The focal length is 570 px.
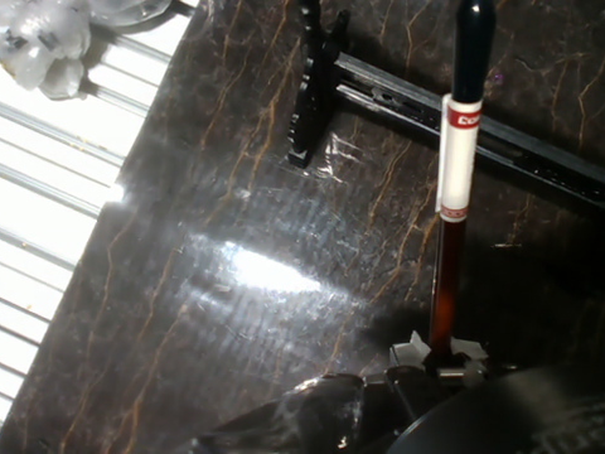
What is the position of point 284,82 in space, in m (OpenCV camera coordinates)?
(-0.014, -0.116, 0.461)

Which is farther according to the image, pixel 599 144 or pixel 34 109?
pixel 34 109

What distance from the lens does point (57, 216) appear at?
1.535 ft

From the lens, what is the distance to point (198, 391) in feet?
1.470

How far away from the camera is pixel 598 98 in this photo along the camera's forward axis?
1.448 feet

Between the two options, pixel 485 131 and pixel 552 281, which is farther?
pixel 552 281

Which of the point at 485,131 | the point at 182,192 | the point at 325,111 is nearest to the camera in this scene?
the point at 485,131

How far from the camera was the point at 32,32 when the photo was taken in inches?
16.34

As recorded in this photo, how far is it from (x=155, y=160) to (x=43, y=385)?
7.66 inches

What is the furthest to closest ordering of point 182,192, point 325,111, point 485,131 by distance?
point 182,192
point 325,111
point 485,131

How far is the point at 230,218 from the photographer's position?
1.498 ft

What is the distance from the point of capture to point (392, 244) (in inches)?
17.53

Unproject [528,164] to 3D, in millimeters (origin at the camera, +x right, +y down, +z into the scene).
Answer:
(145, -40, 358)

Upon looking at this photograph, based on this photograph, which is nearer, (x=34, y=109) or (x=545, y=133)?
(x=545, y=133)

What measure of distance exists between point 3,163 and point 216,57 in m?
0.190

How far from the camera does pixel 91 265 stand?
462 millimetres

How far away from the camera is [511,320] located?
0.434 m

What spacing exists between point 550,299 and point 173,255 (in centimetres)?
29.7

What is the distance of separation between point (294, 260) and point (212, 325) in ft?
0.268

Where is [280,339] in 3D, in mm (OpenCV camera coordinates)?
(-17, 88, 447)

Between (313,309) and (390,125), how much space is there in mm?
158

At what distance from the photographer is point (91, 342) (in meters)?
0.457

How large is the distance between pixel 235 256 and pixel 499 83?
251 millimetres
